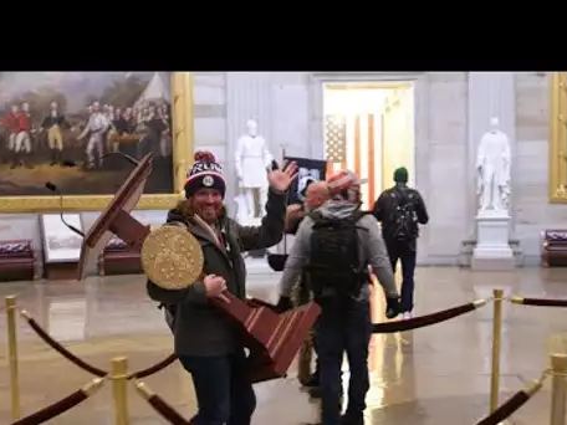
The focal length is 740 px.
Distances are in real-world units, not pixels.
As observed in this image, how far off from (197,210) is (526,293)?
8.92m

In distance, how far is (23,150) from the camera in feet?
47.2

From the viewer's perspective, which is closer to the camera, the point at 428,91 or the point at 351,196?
the point at 351,196

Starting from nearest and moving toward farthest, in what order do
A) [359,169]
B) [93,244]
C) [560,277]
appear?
[93,244]
[560,277]
[359,169]

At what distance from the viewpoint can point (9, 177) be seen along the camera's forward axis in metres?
14.3

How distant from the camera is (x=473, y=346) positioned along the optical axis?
7.80 m

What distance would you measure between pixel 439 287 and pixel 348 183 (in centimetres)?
768

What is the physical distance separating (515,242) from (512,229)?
0.31 metres

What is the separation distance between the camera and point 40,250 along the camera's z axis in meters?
14.3

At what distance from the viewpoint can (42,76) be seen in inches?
573

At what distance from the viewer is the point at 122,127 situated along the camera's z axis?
14.8 metres

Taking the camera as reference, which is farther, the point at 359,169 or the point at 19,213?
the point at 359,169

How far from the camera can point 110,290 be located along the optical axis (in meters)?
12.4

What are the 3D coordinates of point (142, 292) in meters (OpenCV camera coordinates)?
(-2.32, 1.32, 12.08)

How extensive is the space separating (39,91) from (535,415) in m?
11.9

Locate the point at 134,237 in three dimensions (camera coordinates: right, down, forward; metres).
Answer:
(-0.72, 0.12, 3.54)

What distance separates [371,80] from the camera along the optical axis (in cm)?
1540

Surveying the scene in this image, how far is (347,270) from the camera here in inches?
186

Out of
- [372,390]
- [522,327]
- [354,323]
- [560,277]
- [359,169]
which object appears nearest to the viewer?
[354,323]

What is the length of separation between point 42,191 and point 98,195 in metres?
1.09

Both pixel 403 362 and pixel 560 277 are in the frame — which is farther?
pixel 560 277

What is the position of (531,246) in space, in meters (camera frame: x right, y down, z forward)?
(5.05, 0.70, 15.22)

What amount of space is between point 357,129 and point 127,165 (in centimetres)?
617
